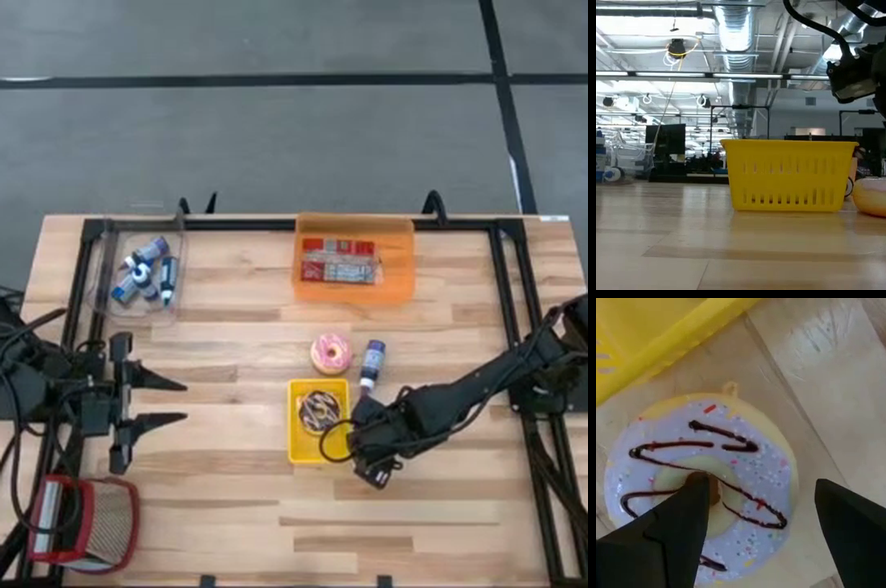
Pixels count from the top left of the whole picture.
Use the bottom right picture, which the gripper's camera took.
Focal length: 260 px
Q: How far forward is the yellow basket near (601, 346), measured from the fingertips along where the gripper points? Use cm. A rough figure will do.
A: 3cm
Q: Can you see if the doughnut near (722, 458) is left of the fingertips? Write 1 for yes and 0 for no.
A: 1
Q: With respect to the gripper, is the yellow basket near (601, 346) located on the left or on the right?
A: Left
